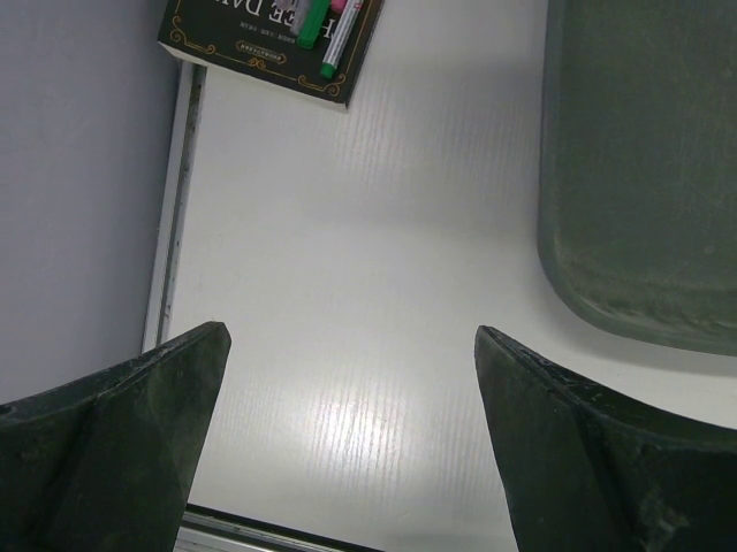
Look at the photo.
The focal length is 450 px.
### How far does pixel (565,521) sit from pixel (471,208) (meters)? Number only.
0.252

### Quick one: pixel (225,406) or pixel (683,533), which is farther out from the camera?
pixel (225,406)

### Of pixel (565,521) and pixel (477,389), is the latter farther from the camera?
yes

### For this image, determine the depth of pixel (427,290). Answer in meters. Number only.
0.331

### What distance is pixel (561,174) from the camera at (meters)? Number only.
0.314

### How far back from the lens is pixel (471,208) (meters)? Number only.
0.325

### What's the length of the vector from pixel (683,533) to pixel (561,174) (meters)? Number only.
0.282

